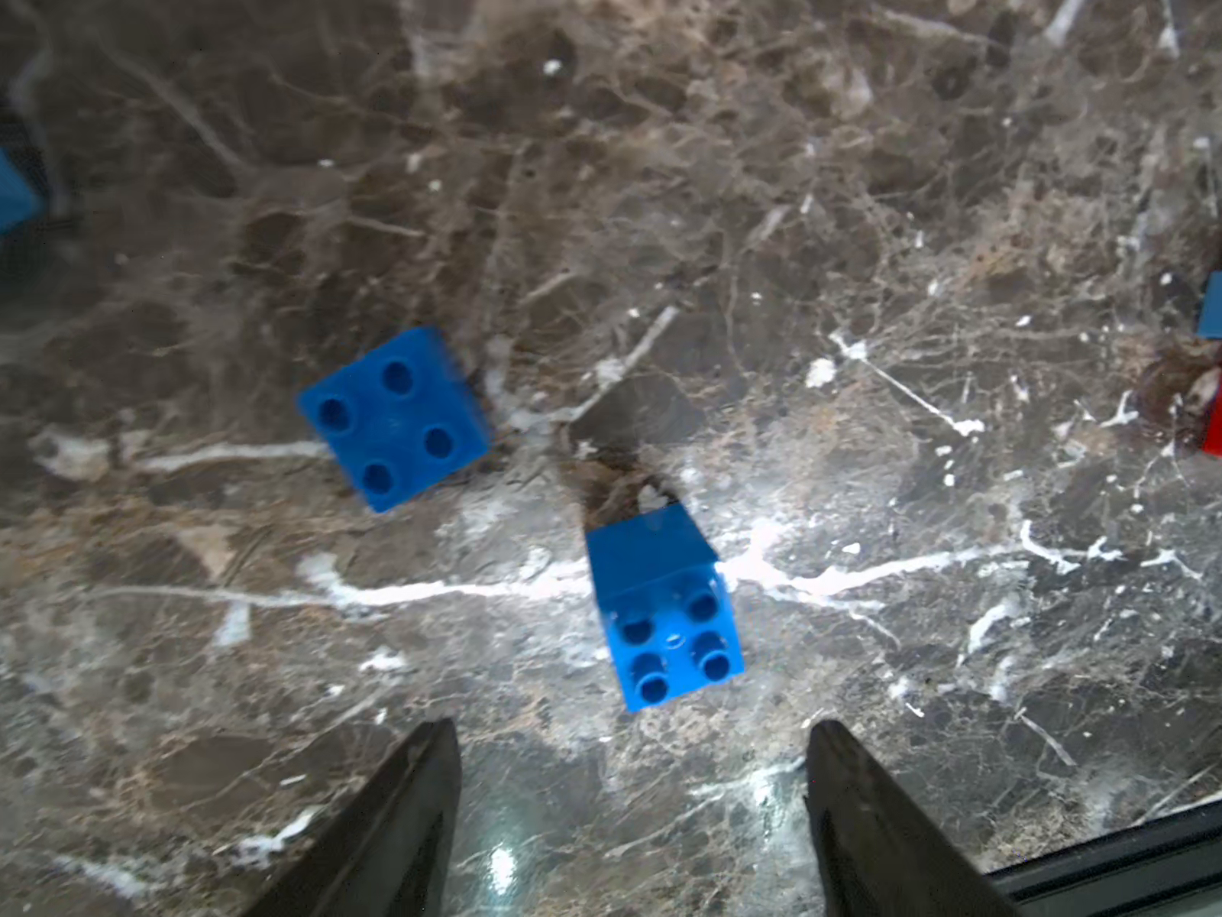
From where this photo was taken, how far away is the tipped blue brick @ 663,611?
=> 12.3 centimeters
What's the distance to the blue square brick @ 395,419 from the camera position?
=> 12.1 centimeters
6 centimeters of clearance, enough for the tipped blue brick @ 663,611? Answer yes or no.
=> yes
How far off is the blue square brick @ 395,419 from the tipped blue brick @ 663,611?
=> 7.6 centimeters
